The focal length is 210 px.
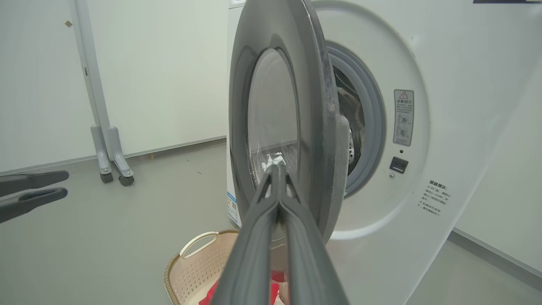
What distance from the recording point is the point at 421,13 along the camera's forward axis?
207 millimetres

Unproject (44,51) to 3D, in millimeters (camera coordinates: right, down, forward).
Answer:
(-911, -480, 784)

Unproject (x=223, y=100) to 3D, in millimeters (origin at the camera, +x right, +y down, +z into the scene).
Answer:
(-285, -424, 1270)

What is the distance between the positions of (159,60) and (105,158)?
21.72 inches

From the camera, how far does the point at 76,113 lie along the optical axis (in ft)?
2.982

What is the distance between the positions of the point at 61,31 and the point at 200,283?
111.2cm

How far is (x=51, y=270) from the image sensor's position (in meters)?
0.585

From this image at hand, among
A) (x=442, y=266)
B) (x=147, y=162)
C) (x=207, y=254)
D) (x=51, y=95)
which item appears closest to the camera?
(x=207, y=254)

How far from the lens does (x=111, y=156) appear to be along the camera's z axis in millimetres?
1036

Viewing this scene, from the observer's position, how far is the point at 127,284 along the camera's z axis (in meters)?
0.574

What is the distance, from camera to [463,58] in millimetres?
201

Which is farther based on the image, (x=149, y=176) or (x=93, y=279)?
(x=149, y=176)

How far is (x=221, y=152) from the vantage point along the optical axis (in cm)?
145.7

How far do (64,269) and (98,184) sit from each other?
1.767 feet

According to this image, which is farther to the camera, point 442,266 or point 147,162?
point 147,162

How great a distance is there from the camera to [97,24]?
32.62 inches

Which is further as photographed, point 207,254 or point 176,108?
point 176,108

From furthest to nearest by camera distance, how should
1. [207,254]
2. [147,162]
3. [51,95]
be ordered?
[147,162] > [51,95] > [207,254]

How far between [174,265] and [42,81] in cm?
99.8

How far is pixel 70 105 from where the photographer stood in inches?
35.05

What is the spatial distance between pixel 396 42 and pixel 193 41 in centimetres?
111.7

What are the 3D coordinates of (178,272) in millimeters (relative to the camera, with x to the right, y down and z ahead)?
(-215, 241, 484)

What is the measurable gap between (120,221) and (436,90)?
39.45 inches
